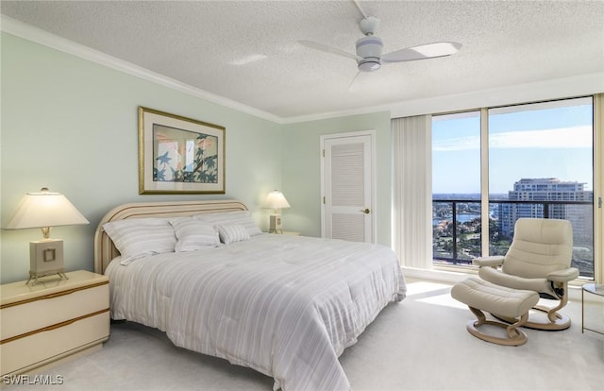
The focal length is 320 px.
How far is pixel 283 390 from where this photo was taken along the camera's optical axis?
183 centimetres

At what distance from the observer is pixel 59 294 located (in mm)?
2277

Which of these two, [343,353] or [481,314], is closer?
[343,353]

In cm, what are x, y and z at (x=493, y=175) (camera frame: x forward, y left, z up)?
(447, -271, 29)

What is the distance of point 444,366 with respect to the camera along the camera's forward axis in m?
2.27

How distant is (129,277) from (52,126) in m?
1.48

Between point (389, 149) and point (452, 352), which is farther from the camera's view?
point (389, 149)

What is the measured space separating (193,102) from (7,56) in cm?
185

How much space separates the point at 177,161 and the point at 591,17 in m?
4.09

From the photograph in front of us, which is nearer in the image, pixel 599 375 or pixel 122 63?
pixel 599 375

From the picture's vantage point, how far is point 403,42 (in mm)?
2766

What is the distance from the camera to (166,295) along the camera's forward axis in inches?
94.1

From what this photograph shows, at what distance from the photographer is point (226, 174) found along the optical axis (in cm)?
454

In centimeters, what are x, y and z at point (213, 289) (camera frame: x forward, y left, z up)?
(220, 62, -65)

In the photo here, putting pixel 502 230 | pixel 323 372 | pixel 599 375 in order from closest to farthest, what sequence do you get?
pixel 323 372 → pixel 599 375 → pixel 502 230

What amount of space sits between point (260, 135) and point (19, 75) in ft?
10.3

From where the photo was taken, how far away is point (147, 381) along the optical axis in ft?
6.95

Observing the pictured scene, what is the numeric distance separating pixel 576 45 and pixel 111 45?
4255mm

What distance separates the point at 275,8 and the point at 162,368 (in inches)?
107

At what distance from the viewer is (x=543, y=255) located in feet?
10.8

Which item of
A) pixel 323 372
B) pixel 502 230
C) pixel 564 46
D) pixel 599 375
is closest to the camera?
pixel 323 372

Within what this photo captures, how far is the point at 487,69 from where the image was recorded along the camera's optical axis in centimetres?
344

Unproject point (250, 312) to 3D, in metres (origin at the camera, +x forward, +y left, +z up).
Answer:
(2.01, 0.33, -0.74)
